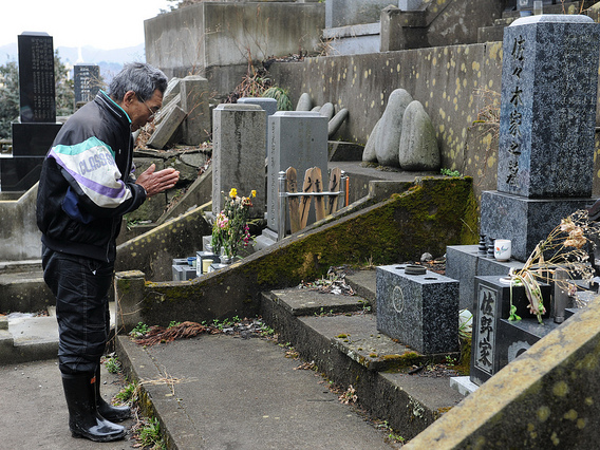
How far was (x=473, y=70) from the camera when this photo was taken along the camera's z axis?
23.0 ft

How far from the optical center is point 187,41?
1406 cm

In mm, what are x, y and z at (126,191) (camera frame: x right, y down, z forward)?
(-954, -183, 3693)

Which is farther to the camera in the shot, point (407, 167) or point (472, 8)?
point (472, 8)

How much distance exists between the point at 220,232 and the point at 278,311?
1.72 meters

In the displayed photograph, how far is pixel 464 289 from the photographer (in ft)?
15.8

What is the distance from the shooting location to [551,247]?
4.21 meters

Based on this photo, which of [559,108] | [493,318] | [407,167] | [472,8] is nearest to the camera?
[493,318]

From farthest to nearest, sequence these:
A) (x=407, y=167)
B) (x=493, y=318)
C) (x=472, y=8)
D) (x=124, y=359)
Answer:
(x=472, y=8)
(x=407, y=167)
(x=124, y=359)
(x=493, y=318)

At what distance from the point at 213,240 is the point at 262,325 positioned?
5.32 feet

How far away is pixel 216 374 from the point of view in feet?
15.5

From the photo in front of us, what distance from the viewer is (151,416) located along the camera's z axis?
4.19 metres

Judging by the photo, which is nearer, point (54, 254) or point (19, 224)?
point (54, 254)

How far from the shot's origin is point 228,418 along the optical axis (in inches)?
156

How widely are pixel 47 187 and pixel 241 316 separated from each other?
256 cm

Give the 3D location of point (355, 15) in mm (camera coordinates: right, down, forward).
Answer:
(1063, -4019, 12929)

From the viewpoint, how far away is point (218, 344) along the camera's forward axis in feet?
17.7

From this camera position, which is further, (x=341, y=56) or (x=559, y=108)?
(x=341, y=56)

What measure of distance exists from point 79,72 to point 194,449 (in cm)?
1839

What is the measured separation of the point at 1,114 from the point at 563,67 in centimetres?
2068

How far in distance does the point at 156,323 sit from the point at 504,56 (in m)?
3.43

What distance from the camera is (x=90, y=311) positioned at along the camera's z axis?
3.83 meters

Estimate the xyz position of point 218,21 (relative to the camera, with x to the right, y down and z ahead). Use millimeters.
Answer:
(-1588, -3943, 13061)
